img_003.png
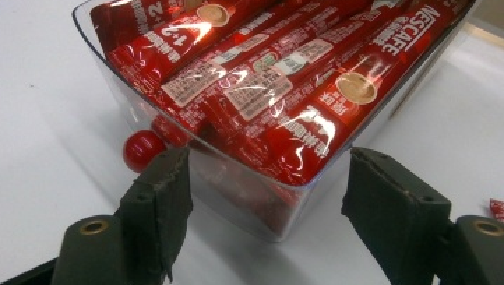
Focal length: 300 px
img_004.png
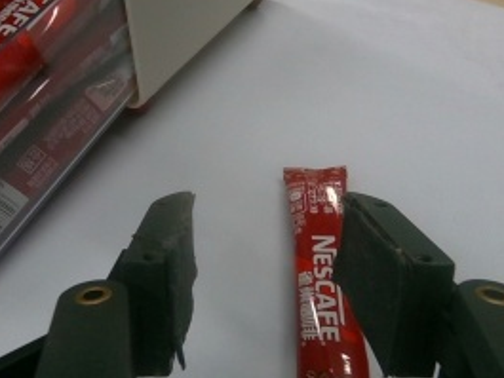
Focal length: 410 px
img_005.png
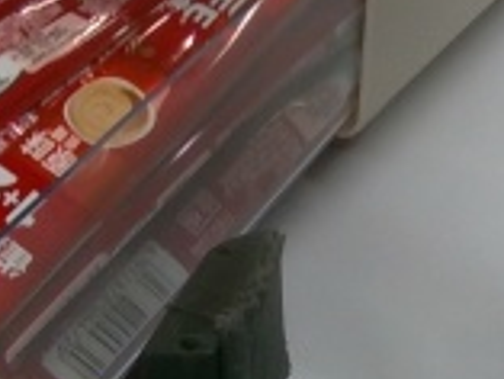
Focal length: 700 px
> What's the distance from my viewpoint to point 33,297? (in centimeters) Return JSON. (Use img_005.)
{"value_cm": 12.4}
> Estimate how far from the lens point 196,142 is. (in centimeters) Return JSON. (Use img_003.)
{"value_cm": 10.8}
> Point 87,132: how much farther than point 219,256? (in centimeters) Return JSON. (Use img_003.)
{"value_cm": 3.0}
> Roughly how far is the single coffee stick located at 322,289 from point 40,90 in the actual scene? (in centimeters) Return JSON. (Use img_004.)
{"value_cm": 11.2}
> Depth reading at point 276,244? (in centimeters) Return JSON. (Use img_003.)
{"value_cm": 13.5}
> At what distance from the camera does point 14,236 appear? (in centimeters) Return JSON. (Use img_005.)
{"value_cm": 12.2}
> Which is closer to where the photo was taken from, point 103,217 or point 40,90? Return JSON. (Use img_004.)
{"value": "point 40,90"}
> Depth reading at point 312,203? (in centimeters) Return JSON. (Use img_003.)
{"value_cm": 15.2}
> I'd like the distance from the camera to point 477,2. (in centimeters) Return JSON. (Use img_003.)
{"value_cm": 13.4}
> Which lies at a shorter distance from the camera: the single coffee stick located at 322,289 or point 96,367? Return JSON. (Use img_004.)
{"value": "point 96,367"}
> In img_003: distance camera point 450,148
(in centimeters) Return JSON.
{"value_cm": 19.7}
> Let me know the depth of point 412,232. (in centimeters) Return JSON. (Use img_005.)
{"value_cm": 18.7}
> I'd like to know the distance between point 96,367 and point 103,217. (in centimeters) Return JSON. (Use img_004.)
{"value_cm": 11.7}
